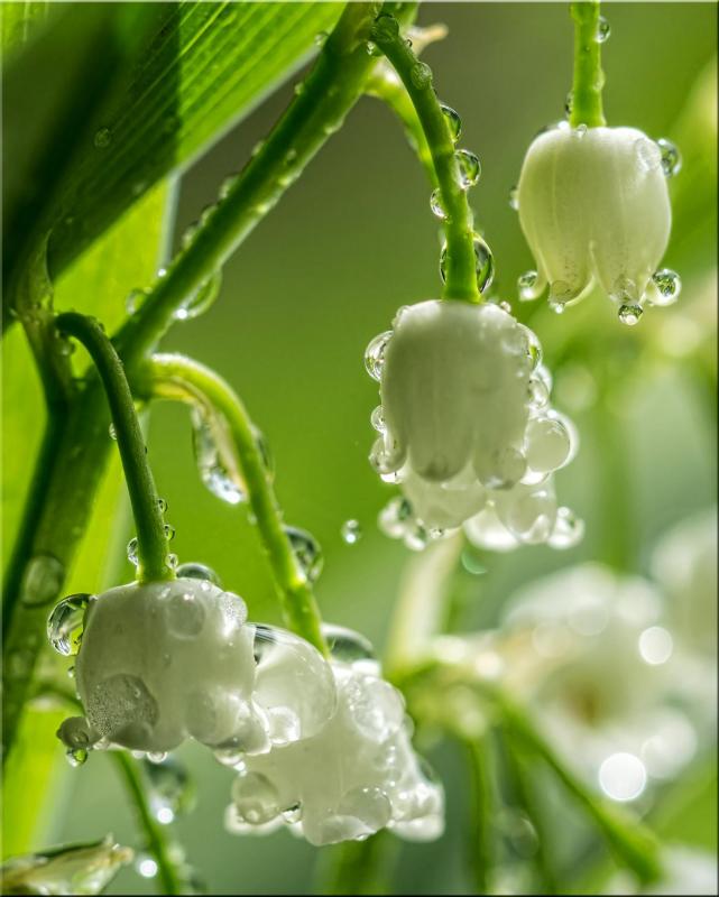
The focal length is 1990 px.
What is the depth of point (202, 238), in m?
0.067
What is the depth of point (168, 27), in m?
0.067
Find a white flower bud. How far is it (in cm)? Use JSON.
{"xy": [467, 424], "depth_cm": 5.9}
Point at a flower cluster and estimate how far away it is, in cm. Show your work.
Position in the image: (252, 709)
Opposite edges: (54, 615), (441, 803)
Apparent size = sqrt((441 - 54)^2 + (803 - 615)^2) = 430 px
Actual size ≈ 1.3 cm
Distance from the camera = focal length * actual size / apparent size = 1990 * 1.3 / 430 = 6.0 cm
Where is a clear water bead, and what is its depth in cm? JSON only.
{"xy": [67, 623], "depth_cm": 6.2}
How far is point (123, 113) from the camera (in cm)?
6.8
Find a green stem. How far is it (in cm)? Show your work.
Position in the image: (254, 477)
Opposite edges: (182, 355), (328, 652)
Apparent size = sqrt((328 - 182)^2 + (652 - 355)^2) = 331 px
Actual size ≈ 1.1 cm
Distance from the camera = focal length * actual size / apparent size = 1990 * 1.1 / 331 = 6.6 cm
